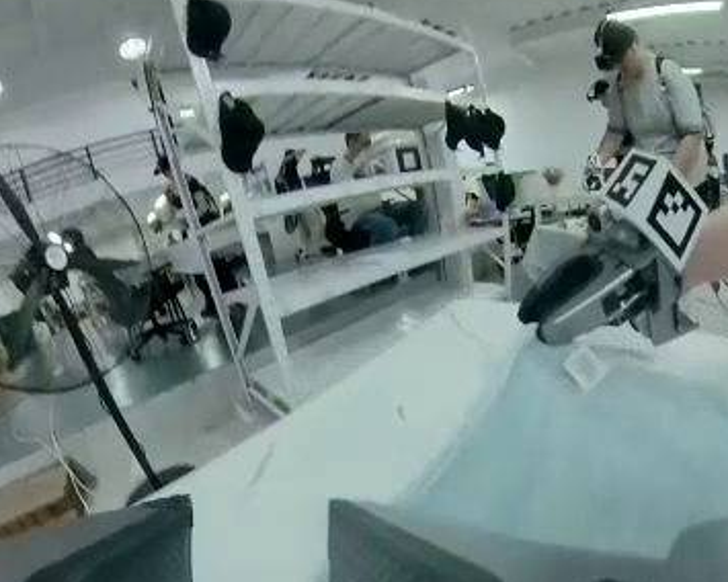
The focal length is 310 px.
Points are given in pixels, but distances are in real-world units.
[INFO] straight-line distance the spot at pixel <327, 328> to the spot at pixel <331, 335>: 120 millimeters.
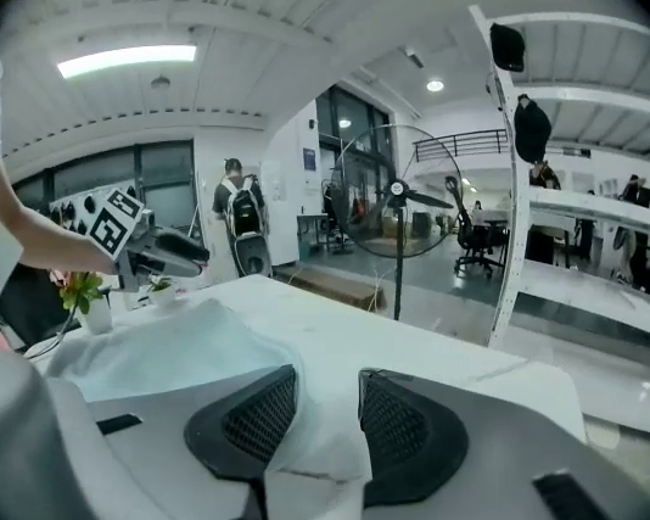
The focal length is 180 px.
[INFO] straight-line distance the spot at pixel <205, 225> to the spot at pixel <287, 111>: 2106 millimeters.
